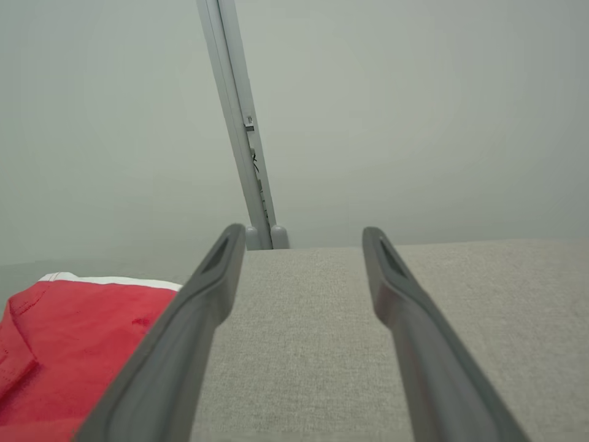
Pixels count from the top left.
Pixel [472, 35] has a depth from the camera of 18.3 inches.
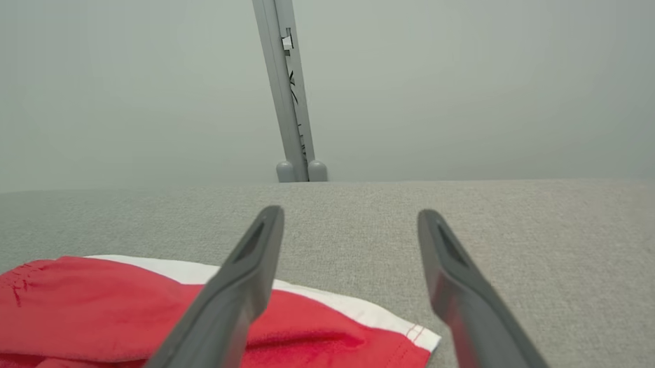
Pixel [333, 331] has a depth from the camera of 7.8 inches.
